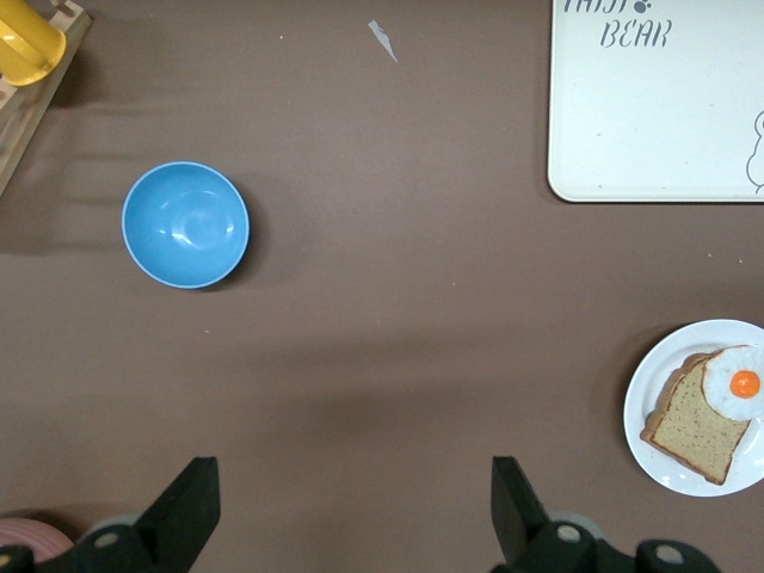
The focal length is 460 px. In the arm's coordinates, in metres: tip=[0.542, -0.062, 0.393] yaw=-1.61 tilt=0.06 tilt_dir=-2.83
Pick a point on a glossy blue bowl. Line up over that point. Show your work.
Glossy blue bowl: at (184, 214)
Where the gripper would land: (370, 297)
Gap right in the picture ≈ -0.210 m
Gap up in the picture ≈ 0.103 m
Picture right, in the arm's axes = (cos(yaw), sin(yaw)) = (cos(-1.61), sin(-1.61)) = (-0.039, -0.999)
Picture up, in the arm's axes = (-sin(yaw), cos(yaw)) = (0.999, -0.039)
Move = gap right * picture right + gap up * picture up = -0.210 * (-0.039, -0.999) + 0.103 * (0.999, -0.039) = (0.111, 0.206) m
New position = tip + move = (0.542, -0.062) + (0.111, 0.206) = (0.653, 0.144) m
Distance to move = sqrt(0.111^2 + 0.206^2) = 0.234 m
Lined up to begin with (within 0.02 m)? 0.234 >= 0.02, so no
